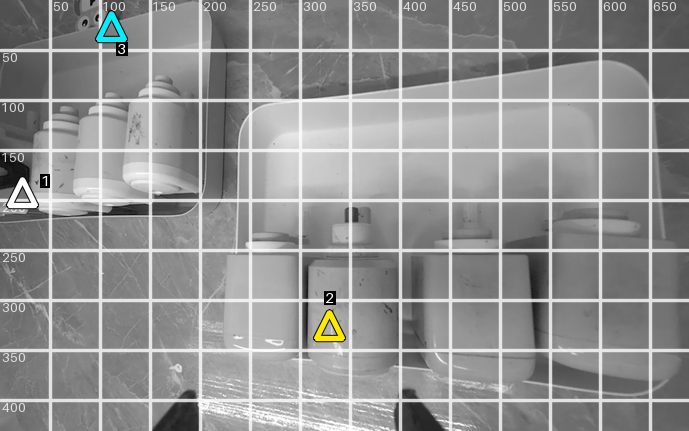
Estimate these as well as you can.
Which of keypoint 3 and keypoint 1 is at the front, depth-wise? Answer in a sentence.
Between keypoint 3 and keypoint 1, the lens is nearest to keypoint 1.
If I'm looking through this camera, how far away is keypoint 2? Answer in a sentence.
The distance between the lens and keypoint 2 is 0.177m.
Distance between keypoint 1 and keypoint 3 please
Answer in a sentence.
distance from keypoint 1 to keypoint 3 is roughly 0.174m
